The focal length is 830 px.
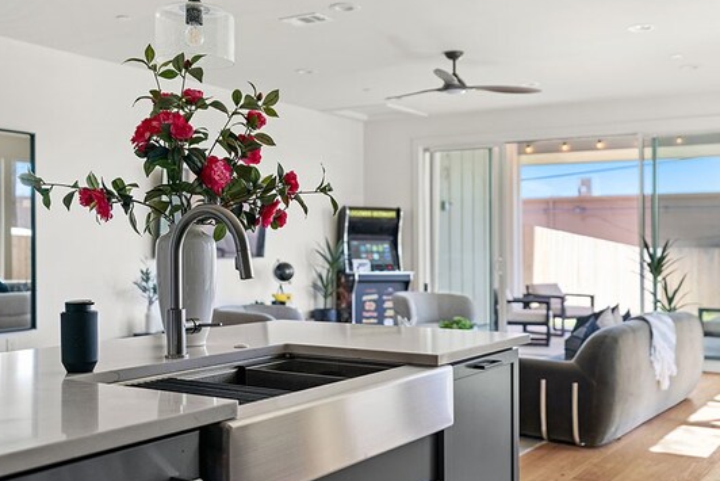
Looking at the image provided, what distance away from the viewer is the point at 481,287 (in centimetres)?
905

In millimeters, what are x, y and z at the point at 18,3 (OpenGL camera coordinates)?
(-1980, 1373, -4830)

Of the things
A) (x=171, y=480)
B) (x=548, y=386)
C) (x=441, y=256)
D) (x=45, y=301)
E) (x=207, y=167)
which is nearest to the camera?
(x=171, y=480)

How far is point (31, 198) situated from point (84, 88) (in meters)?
0.98

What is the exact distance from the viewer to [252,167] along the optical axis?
226cm

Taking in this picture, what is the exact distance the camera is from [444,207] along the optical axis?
9301mm

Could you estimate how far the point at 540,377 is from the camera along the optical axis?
15.8 ft

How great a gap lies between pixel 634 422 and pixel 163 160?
395 cm

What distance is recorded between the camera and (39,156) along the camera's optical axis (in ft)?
19.3

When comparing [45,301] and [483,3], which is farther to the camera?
[45,301]

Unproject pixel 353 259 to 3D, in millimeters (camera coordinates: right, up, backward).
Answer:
(-64, -201, -8759)

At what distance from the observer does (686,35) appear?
5.65 m

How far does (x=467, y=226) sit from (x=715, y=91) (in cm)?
286

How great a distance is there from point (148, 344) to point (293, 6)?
309 cm

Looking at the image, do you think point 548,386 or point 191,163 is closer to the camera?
point 191,163

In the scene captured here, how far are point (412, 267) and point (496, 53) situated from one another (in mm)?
3609

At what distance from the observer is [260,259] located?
26.1 ft

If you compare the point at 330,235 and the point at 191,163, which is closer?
the point at 191,163

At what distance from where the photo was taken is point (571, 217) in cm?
1202

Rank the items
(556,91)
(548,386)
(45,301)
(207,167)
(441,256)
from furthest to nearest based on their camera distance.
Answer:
(441,256) → (556,91) → (45,301) → (548,386) → (207,167)

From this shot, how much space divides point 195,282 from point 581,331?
346cm

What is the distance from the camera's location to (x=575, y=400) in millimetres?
4734

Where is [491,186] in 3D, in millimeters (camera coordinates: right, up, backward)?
(1433, 587, -8944)
